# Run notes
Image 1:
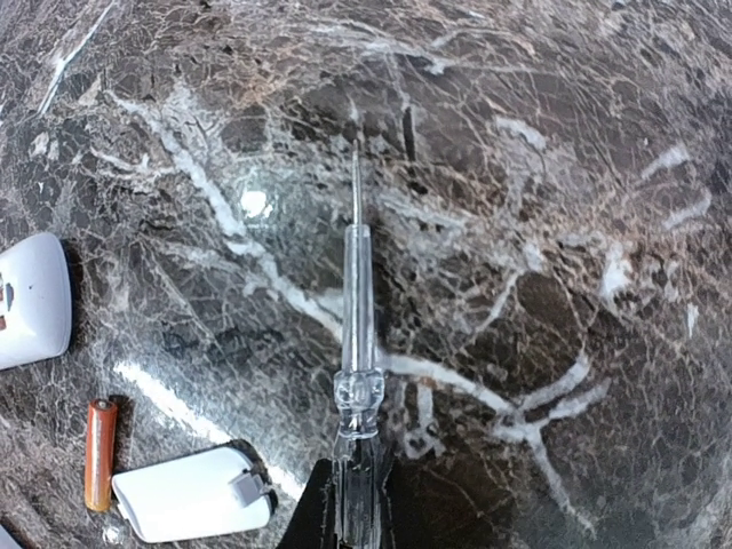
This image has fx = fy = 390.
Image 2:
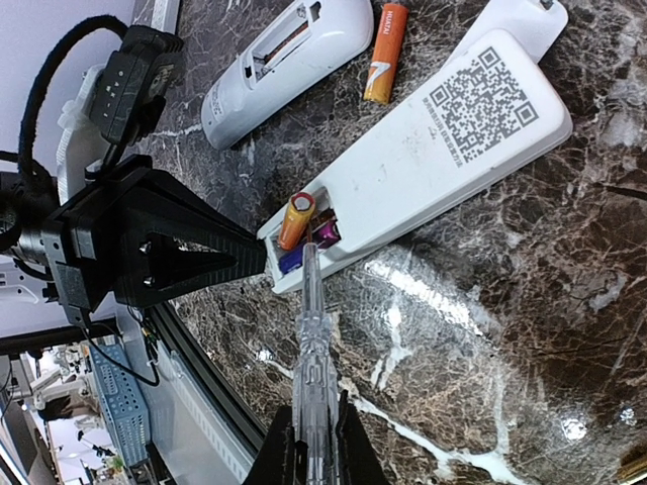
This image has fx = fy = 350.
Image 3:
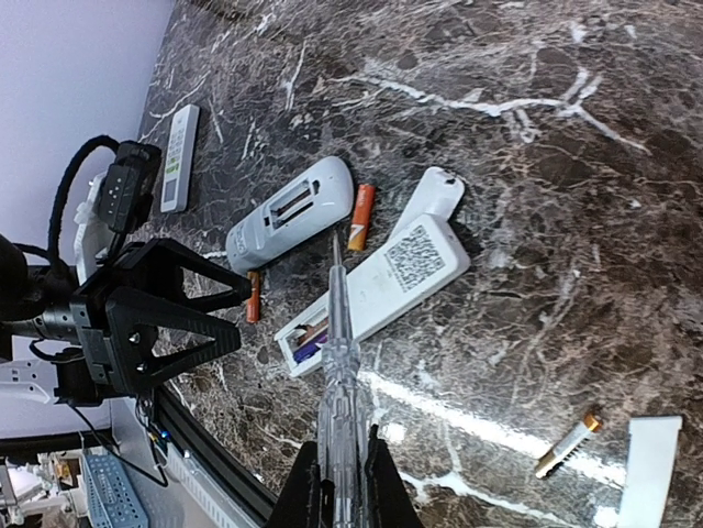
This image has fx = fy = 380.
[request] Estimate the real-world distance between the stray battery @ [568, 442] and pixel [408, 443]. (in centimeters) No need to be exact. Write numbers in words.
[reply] ten centimetres
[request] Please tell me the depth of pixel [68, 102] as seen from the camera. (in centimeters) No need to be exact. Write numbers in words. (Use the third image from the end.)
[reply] thirteen centimetres
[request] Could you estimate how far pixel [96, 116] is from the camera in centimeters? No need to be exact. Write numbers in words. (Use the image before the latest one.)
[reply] thirteen centimetres
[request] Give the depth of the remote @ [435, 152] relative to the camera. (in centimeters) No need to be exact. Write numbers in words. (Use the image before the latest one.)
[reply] ten centimetres
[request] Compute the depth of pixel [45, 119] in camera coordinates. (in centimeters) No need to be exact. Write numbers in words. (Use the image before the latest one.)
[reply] forty-seven centimetres
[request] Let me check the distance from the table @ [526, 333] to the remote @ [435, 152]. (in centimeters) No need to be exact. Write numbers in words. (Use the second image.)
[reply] seven centimetres
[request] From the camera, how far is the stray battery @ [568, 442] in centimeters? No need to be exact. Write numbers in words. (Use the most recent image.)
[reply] fourteen centimetres
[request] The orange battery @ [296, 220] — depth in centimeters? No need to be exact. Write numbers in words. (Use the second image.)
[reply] fourteen centimetres
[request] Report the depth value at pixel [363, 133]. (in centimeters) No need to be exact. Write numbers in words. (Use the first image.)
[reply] ten centimetres
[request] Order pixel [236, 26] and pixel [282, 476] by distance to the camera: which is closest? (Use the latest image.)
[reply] pixel [282, 476]
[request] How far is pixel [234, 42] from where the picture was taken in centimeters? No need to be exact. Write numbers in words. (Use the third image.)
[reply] thirty-nine centimetres
